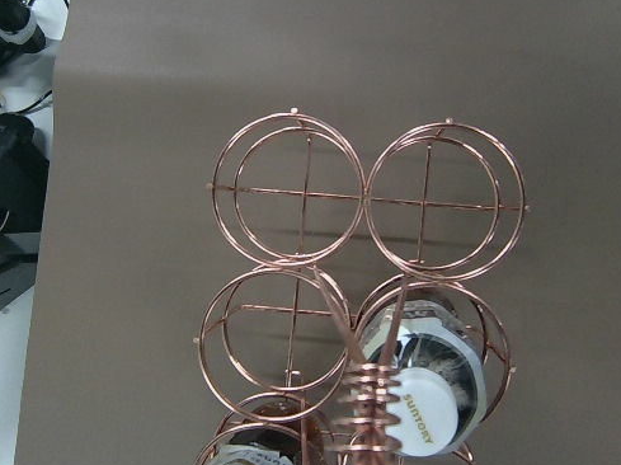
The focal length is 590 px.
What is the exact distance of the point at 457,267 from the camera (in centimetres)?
47.0

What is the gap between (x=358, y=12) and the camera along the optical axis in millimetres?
488

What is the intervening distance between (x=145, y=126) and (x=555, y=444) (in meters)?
0.421

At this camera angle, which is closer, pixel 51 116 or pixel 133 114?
pixel 133 114

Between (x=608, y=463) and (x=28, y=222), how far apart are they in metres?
0.536

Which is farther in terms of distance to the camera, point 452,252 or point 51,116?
point 51,116

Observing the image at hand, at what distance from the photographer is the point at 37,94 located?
0.606 meters

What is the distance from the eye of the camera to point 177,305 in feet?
1.633

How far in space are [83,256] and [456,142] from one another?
0.327 m

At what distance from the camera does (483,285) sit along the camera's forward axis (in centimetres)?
47.5

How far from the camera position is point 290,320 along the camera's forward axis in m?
0.489

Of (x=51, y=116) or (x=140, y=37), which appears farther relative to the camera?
(x=51, y=116)

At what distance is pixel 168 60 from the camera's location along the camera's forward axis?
0.503 metres

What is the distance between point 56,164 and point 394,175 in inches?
11.46

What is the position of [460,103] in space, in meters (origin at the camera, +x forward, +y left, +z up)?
(0.479, -0.122, 0.105)

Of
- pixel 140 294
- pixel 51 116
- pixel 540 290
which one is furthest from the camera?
pixel 51 116

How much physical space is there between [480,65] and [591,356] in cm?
24.6

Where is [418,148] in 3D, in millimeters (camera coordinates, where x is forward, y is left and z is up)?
(482, -88, 69)

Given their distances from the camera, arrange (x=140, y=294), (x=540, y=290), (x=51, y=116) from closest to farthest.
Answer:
1. (x=540, y=290)
2. (x=140, y=294)
3. (x=51, y=116)

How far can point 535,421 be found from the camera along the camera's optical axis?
46.9 cm

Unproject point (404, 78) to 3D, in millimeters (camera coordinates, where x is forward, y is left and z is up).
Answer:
(484, -77, 127)

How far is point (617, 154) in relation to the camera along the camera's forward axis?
1.532ft

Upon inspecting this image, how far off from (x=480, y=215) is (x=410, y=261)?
6.7cm
